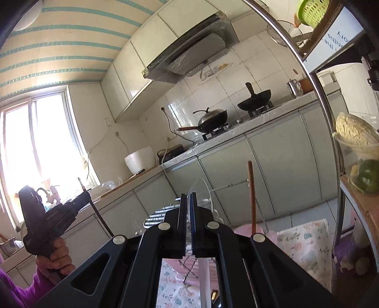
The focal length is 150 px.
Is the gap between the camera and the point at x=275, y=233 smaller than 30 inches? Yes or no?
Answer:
yes
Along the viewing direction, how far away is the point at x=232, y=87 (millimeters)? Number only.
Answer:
1274
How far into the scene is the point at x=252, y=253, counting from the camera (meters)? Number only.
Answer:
0.060
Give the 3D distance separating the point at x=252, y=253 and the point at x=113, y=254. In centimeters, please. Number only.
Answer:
7.1
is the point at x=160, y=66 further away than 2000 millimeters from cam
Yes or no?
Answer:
no
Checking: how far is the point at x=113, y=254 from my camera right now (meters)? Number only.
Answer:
0.055
